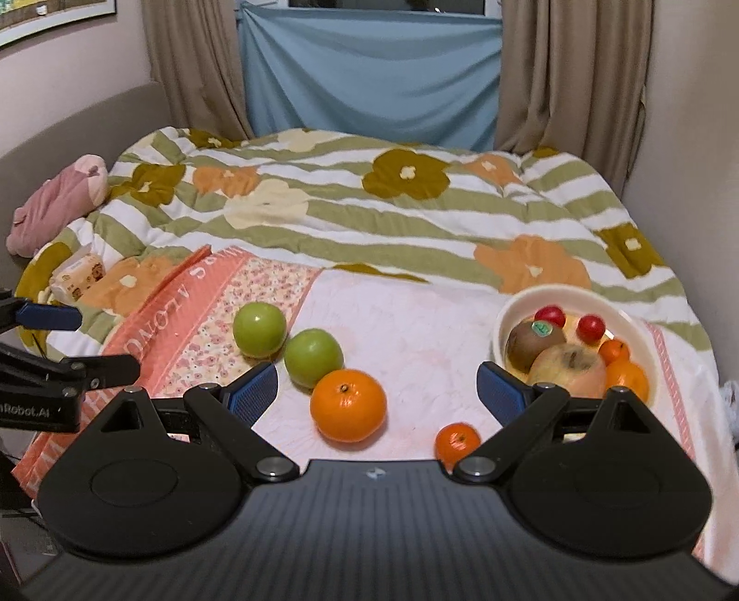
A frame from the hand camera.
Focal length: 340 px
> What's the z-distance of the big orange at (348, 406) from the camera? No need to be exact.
25 cm.
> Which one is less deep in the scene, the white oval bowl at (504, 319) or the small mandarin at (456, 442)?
The small mandarin.
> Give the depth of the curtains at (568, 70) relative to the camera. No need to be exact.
90 cm.
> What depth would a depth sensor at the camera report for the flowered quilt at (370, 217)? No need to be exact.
84 cm.
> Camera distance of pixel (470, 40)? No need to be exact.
112 cm.
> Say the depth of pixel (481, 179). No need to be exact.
90 cm.
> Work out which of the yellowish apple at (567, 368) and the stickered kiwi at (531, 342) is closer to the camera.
The yellowish apple.
